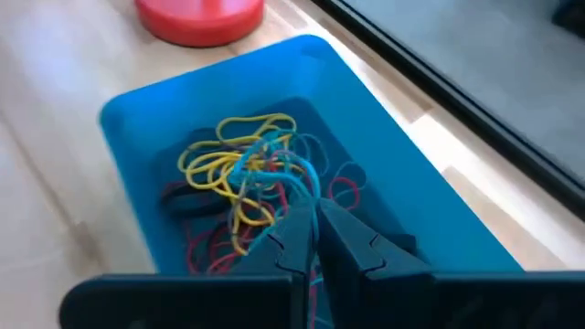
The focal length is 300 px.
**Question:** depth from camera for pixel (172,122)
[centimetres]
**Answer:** 24.8 cm.

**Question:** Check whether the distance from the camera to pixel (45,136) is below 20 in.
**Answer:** Yep.

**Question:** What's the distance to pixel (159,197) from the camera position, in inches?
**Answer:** 9.2 in.

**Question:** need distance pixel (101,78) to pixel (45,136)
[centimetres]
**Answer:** 7.5 cm.

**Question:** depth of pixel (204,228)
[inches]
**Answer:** 9.1 in.

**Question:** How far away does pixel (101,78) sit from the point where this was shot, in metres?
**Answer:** 0.292 m.

